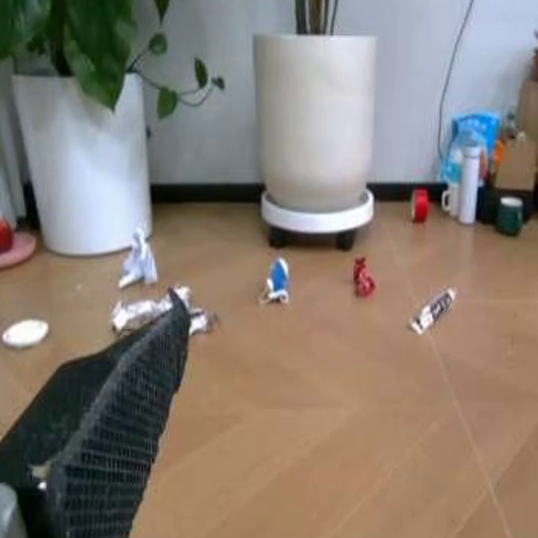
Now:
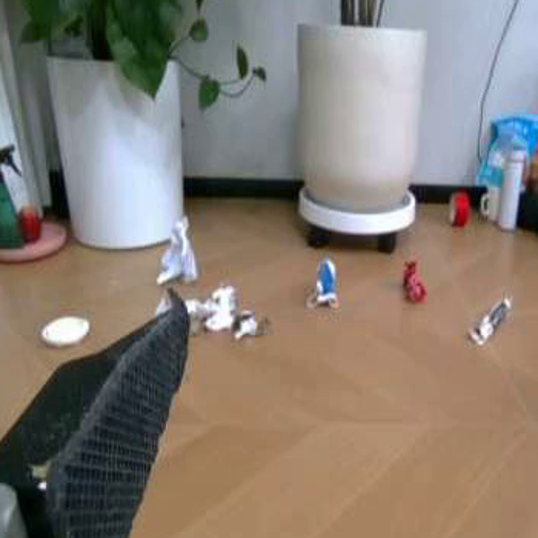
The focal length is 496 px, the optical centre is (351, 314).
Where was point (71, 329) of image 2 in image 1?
[31, 331]
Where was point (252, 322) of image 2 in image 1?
[203, 319]
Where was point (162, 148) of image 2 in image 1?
[124, 158]
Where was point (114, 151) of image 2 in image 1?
[78, 163]
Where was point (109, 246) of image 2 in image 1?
[77, 253]
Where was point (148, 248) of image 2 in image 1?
[114, 253]
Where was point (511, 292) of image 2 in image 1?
[457, 283]
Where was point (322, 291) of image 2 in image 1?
[273, 288]
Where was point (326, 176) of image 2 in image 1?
[283, 178]
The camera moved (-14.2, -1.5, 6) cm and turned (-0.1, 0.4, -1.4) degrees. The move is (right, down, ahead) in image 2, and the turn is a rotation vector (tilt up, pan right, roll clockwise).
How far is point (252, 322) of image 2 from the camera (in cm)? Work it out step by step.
Match in image 1: (203, 319)
Lens distortion: small
Without the rotation = (203, 319) rotated by (0.1, -0.4, 1.4) degrees = (199, 314)
Disparity in x = 199 - 252 = -53 px
Pixels from centre = 199 - 351 = -152 px
Depth = (focal length * move right - pixels from centre * move ahead) / disparity = (496 * (-14.2) - (-152) * 6) / (-53) = (-7043.2 - (-912)) / (-53) = -6131.2 / (-53) = 115.7 cm
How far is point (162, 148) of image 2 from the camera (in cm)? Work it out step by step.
Match in image 1: (124, 158)
Lens distortion: small, but non-square pixels can throw off triangulation
Depth by eye ~ 147.8 cm
